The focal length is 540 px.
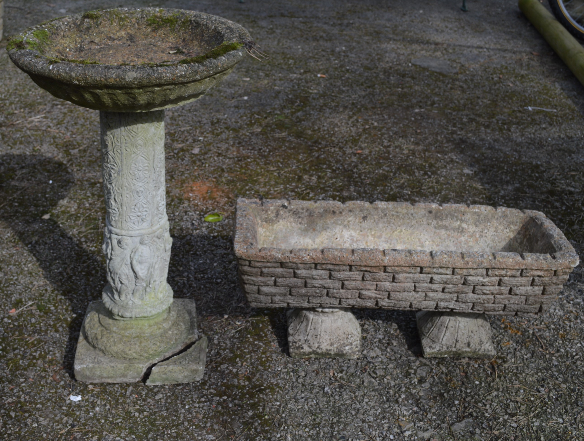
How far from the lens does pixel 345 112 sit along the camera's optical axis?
6254 millimetres

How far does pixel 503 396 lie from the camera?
3.19m

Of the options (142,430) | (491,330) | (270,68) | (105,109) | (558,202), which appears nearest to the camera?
(105,109)

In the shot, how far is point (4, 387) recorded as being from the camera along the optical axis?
3059mm

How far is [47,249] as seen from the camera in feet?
13.4

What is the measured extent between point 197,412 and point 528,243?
2309 millimetres

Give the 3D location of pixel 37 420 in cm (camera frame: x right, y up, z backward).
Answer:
(-138, -108, -290)

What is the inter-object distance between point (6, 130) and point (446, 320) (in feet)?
15.4

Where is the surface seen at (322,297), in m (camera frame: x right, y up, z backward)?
(0.18, -0.45, -3.13)

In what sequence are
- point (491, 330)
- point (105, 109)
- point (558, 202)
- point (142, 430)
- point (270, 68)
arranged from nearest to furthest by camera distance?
point (105, 109) < point (142, 430) < point (491, 330) < point (558, 202) < point (270, 68)

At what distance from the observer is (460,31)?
874cm

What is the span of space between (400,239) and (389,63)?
457cm

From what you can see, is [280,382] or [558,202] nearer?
[280,382]

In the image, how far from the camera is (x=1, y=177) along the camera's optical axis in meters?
4.83

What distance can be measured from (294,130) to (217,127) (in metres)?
0.84

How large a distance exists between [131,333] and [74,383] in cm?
43

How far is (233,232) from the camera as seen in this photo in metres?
3.18

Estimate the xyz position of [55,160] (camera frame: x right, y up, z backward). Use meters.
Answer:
(-2.25, 0.57, -5.10)

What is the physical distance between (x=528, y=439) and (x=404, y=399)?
2.24 feet

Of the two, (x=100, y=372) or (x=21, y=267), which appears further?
(x=21, y=267)

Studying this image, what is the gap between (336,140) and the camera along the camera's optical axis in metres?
5.73

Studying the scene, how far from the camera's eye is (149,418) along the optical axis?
2.96m
